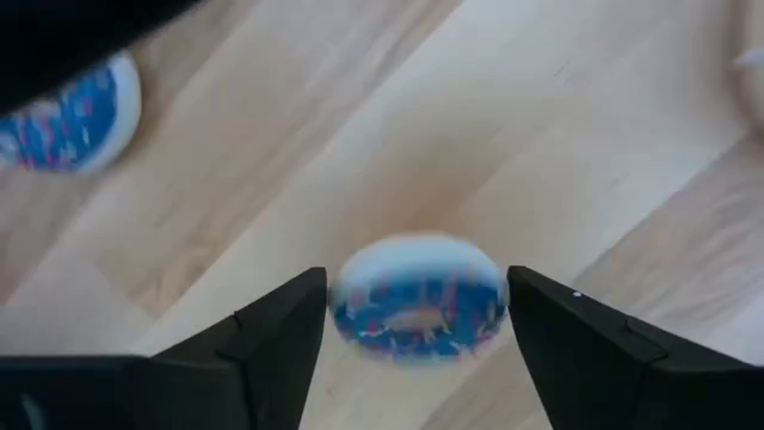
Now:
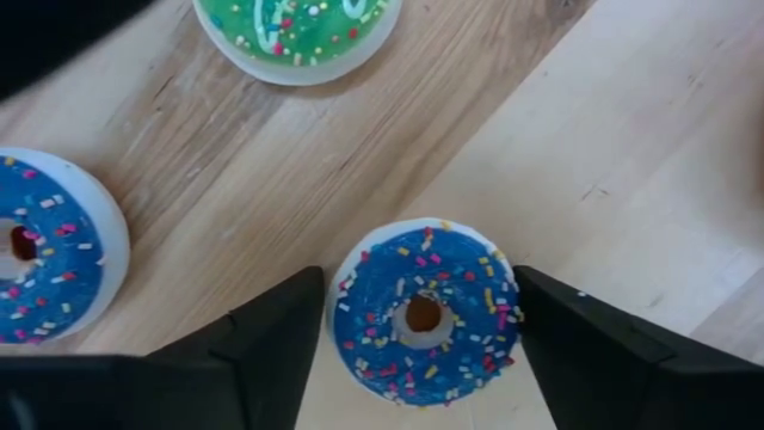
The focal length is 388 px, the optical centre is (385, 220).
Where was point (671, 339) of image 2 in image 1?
on the gripper
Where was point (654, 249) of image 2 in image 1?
[622, 131]
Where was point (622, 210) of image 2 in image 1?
[592, 91]
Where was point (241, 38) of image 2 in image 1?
out of view
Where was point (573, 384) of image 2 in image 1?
on the gripper
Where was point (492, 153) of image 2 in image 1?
[471, 27]
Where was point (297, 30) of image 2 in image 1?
out of view
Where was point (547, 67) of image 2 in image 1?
out of view
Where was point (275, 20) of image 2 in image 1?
out of view
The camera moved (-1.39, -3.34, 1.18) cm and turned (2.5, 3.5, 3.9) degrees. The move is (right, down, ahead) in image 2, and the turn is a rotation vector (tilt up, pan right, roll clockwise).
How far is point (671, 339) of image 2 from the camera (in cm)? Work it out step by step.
Same point in image 1: it moves with the camera, so can't triangulate
Estimated depth ≈ 6.5 cm
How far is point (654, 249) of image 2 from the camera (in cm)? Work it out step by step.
Same point in image 1: (622, 131)
Lens distortion: small
Without the rotation = (622, 131) rotated by (-2.5, -3.5, -3.9) degrees = (583, 137)
Shift in y = 137 - 249 = -112 px
Pixels from centre = 137 - 220 = -83 px
Depth = (focal length · move down - pixels from centre · move ahead) / shift = (388 · (-3.34) - (-83) · 1.18) / (-112) = (-1295.92 - (-97.94)) / (-112) = -1197.98 / (-112) = 10.7 cm
